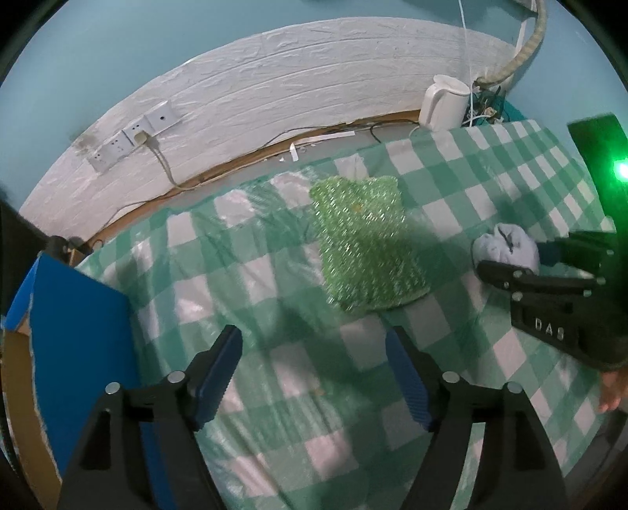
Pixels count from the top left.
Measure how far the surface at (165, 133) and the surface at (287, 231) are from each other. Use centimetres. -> About 64.4 centimeters
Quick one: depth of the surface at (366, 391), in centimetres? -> About 14.5 centimeters
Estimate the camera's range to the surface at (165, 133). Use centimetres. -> About 53.1 centimeters
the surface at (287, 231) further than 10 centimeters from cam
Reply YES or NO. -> YES
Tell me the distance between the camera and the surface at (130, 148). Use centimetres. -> About 51.2 centimeters
